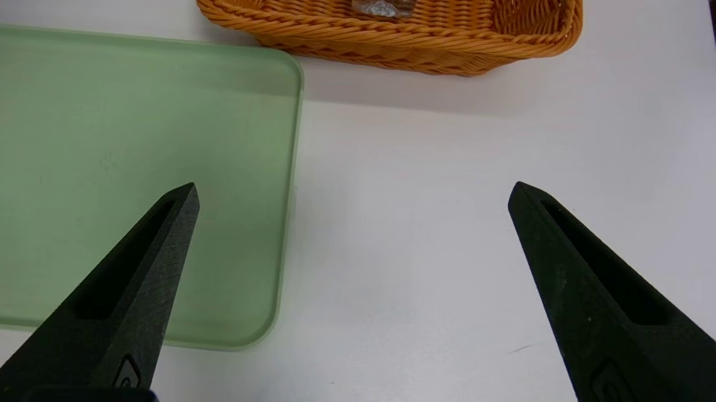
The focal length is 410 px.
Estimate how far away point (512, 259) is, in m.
0.347
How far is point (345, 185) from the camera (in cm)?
36.0
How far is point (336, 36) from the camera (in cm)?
29.9
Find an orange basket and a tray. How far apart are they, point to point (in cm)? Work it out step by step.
Orange basket: at (389, 42), depth ≈ 30.2 cm
Tray: at (100, 110), depth ≈ 37.1 cm
Gap in the image plane ≈ 25.4 cm
Depth gap = 37.1 − 30.2 = 6.9 cm
Straight-line distance = √(gap in the image plane² + depth gap²) = √(25.4² + 6.9²) = 26.3 cm
